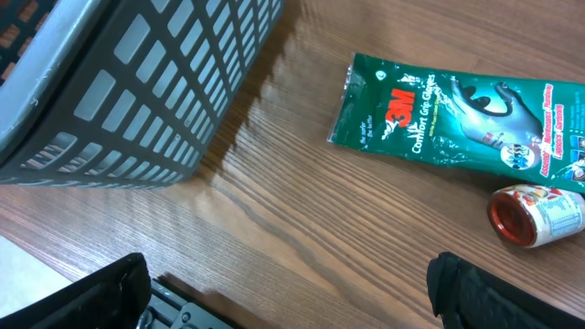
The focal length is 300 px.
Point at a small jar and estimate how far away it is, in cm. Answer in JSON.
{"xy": [535, 213], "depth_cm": 29.7}
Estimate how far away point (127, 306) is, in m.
0.085
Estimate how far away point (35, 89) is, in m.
0.115
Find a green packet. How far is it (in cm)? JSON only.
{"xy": [498, 124], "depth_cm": 34.1}
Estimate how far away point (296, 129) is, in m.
0.395
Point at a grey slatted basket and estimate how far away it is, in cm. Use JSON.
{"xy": [112, 128], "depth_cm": 17.9}
